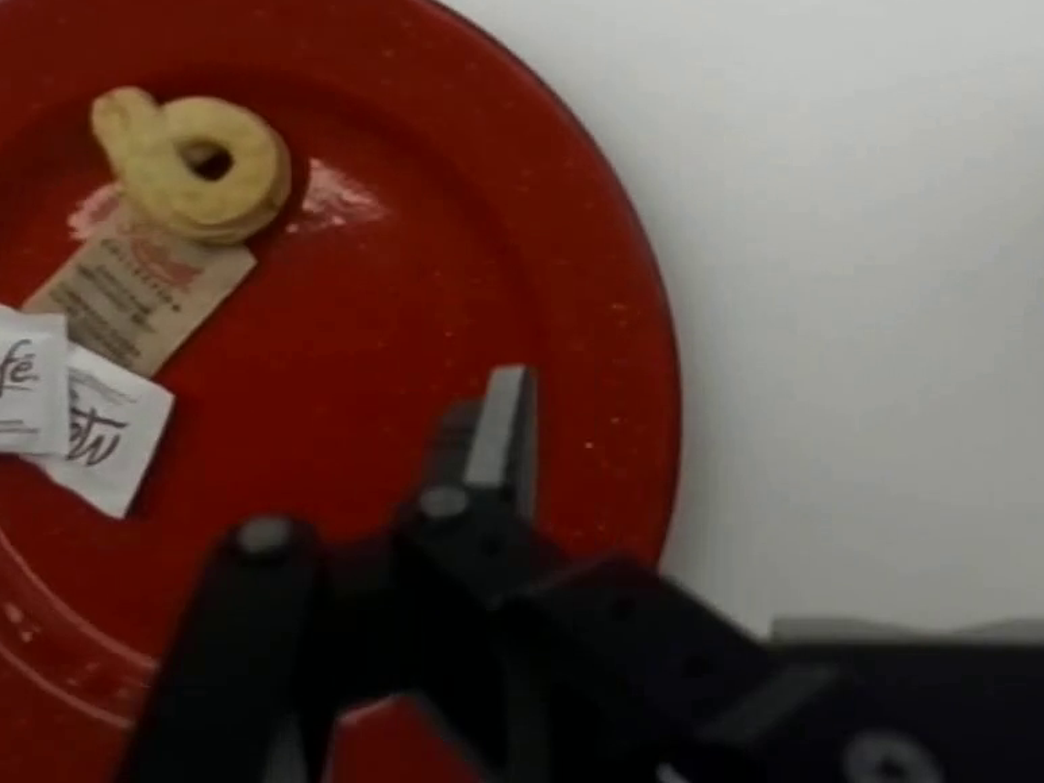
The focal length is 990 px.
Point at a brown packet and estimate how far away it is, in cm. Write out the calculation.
Pixel: (143, 299)
Opposite edges: (89, 236), (191, 333)
Size in the image = sqrt((191 - 89)^2 + (333 - 236)^2) = 141 px
True size: about 4.2 cm
Distance = focal length * true size / size in the image = 990 * 4.2 / 141 = 29.5 cm
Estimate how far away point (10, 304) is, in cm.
29.9
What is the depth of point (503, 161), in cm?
27.5
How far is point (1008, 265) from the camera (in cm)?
28.8
